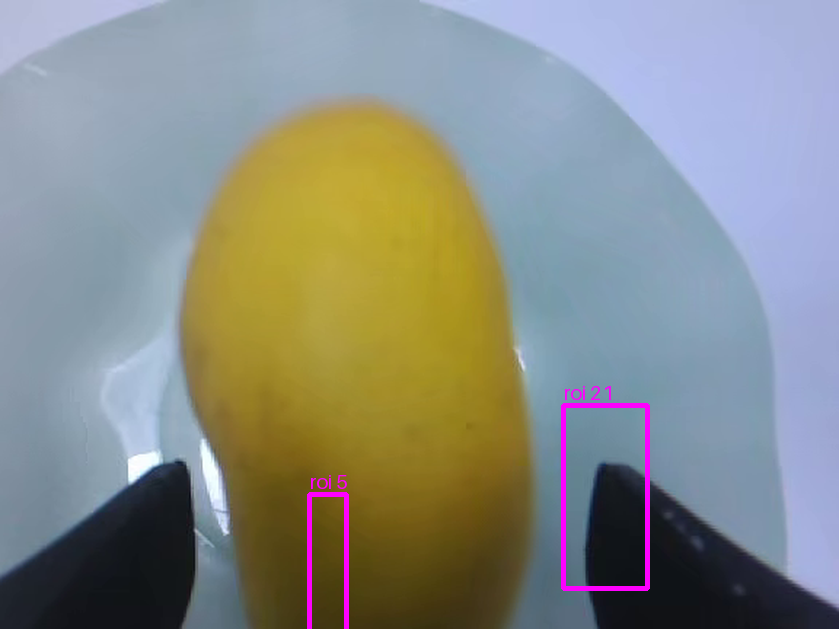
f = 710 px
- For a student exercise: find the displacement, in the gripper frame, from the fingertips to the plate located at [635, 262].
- right 6.2cm, up 2.6cm, forward 7.5cm
